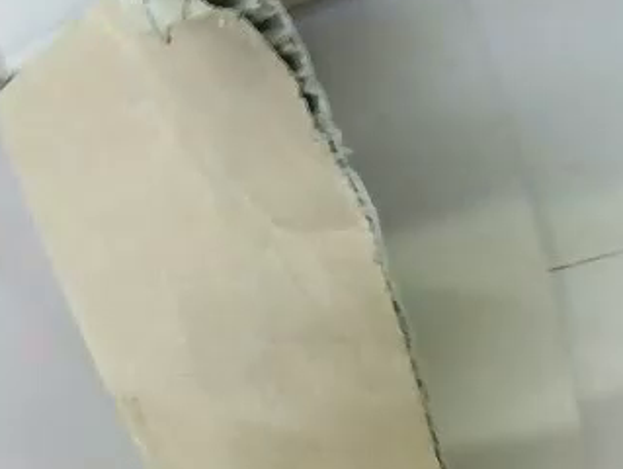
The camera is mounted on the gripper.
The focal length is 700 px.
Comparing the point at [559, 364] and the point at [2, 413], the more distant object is the point at [2, 413].
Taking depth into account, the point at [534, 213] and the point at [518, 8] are 75 mm apart.
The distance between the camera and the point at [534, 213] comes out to 257 mm.
